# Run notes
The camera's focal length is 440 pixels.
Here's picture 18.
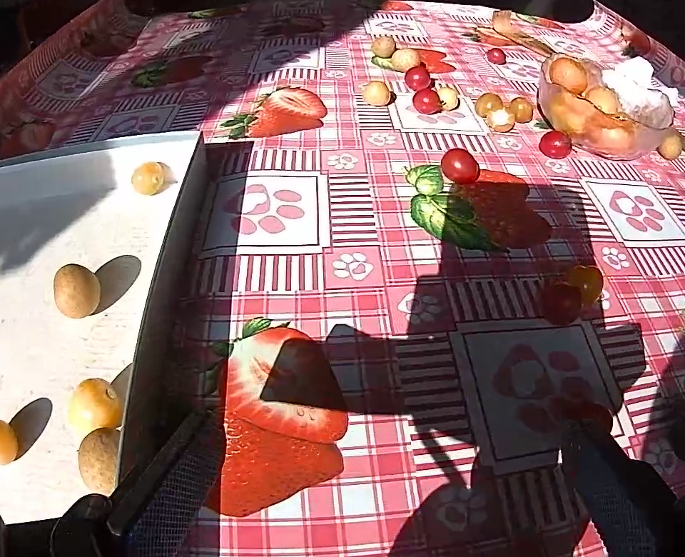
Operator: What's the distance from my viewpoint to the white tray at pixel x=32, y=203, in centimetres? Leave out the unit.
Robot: 26.1
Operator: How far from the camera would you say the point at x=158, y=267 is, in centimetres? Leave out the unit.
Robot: 18.0
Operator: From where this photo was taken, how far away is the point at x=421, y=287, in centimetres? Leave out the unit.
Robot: 21.6
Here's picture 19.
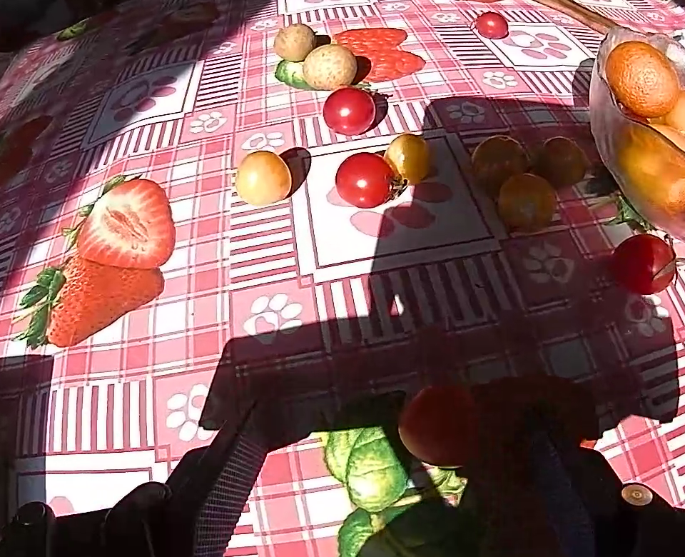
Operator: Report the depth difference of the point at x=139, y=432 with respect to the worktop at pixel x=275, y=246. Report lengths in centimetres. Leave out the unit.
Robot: -3.6
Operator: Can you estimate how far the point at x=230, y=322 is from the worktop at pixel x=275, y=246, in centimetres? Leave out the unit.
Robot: 3.4
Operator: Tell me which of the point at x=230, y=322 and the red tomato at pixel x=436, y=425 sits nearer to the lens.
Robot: red tomato at pixel x=436, y=425
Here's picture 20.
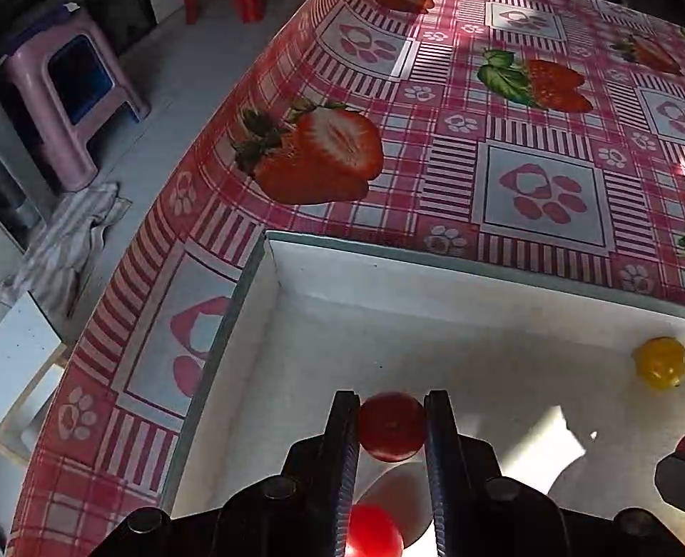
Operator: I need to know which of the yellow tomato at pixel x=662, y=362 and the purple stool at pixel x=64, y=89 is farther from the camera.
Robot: purple stool
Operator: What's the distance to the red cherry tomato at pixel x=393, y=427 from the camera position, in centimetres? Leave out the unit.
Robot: 11.1
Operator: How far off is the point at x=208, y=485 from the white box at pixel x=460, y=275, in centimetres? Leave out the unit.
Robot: 11.7
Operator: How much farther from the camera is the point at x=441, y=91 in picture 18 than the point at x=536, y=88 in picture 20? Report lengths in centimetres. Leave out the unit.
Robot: 6.2
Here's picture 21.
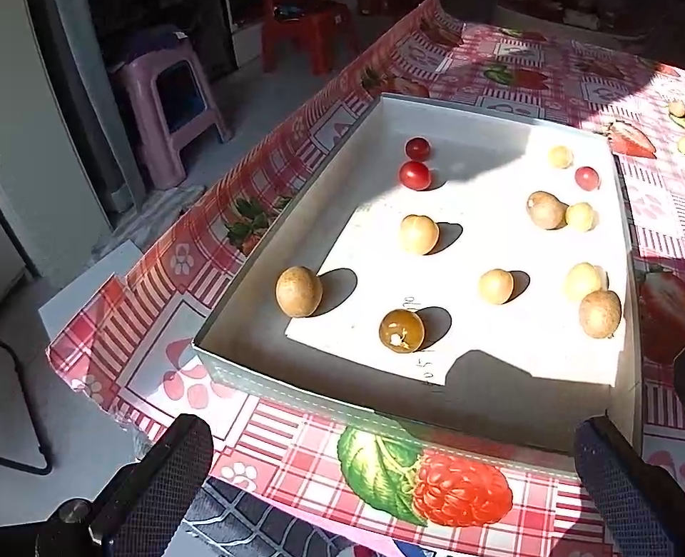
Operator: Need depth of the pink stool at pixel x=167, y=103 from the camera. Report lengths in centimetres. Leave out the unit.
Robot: 134.7
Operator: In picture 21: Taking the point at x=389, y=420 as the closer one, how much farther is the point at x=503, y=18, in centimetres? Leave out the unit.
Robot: 147.1
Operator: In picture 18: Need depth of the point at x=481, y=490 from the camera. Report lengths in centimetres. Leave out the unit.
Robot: 14.9
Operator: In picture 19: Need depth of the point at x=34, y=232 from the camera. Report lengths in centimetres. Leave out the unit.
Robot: 18.7
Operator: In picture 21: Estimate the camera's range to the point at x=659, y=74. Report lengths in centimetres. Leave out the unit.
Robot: 53.9
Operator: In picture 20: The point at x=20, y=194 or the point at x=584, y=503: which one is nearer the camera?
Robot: point at x=584, y=503
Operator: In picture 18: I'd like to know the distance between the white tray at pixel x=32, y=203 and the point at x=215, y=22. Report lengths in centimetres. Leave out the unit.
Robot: 39.9
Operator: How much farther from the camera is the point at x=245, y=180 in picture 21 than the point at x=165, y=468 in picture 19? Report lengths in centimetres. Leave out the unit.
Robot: 17.2
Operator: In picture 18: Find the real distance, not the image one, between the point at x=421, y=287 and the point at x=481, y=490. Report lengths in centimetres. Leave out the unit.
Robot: 10.3
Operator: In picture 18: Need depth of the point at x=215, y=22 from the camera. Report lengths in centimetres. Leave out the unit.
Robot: 52.3
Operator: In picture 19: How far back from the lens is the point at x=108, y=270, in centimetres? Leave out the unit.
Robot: 16.4
